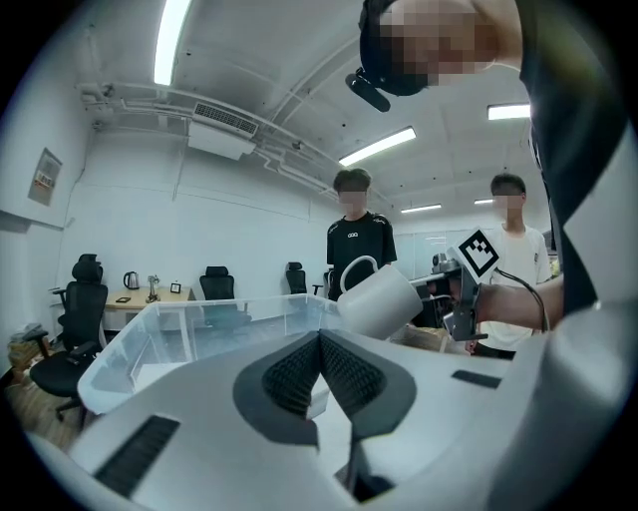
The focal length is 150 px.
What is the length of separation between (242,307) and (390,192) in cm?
574.3

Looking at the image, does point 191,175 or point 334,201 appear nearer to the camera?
point 191,175

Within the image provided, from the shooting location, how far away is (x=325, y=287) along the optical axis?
145.40 inches

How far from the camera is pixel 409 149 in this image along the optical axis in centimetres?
268.6

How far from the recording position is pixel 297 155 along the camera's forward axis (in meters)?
2.556

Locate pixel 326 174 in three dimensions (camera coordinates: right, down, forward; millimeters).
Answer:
(182, -2038, 3478)

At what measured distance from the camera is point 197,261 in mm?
1927

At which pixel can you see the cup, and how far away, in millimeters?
[384, 300], 178 millimeters

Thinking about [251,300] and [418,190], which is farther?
[418,190]

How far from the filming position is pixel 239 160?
2.314 metres

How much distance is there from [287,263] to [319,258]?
35.93 inches

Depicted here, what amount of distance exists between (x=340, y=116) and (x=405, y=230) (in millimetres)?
4510

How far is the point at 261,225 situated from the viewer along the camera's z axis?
2683 mm

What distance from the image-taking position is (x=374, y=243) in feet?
2.898

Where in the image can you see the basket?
(151, 334)

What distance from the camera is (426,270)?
4400 mm

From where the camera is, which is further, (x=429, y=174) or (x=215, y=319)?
(x=429, y=174)

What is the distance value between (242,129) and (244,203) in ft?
4.006

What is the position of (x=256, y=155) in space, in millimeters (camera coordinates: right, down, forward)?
(-1236, -1996, 2533)
